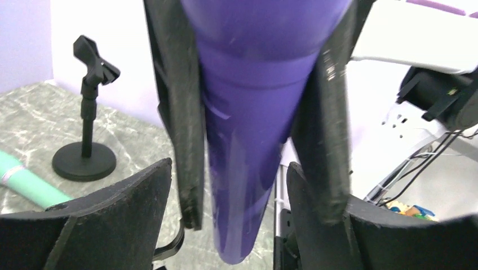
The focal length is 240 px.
gripper advance to level with the mint-green microphone located at (x=23, y=182) - 10 cm
the black round-base stand located at (x=80, y=169) horizontal offset from tool tip - 29 cm to the left
end effector to the black round-base stand located at (x=80, y=169) axial - 16 cm
the purple microphone located at (x=261, y=37) left/right of gripper - right
